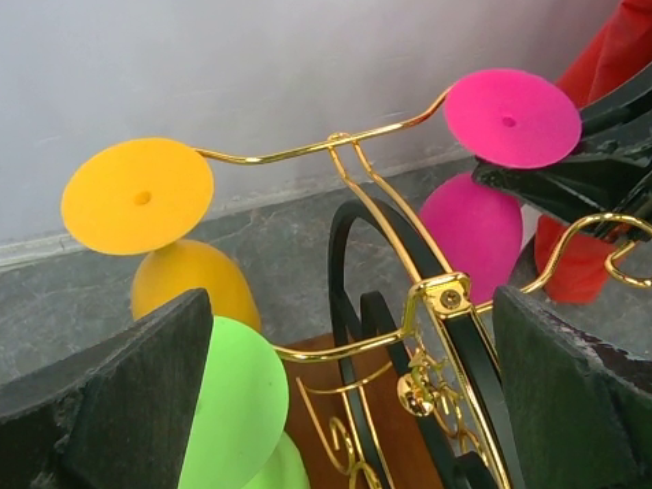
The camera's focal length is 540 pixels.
Query: Can you tell me which is farther away, the surface at (226, 356) or the surface at (130, 473)?
A: the surface at (130, 473) B: the surface at (226, 356)
Result: B: the surface at (226, 356)
Query: Tell me which of the surface at (597, 2) and the surface at (36, 448) sits nearer to the lens.
A: the surface at (597, 2) B: the surface at (36, 448)
Result: B: the surface at (36, 448)
Query: Say the depth of the surface at (533, 117).
A: 286 millimetres B: 1000 millimetres C: 535 millimetres D: 1871 millimetres
Result: A: 286 millimetres
Query: Which is further off, the surface at (63, 99) or the surface at (491, 93)?
A: the surface at (491, 93) B: the surface at (63, 99)
Result: B: the surface at (63, 99)
Query: The surface at (130, 473) to the surface at (533, 117), how far?
A: 167 millimetres B: 264 millimetres
Result: B: 264 millimetres
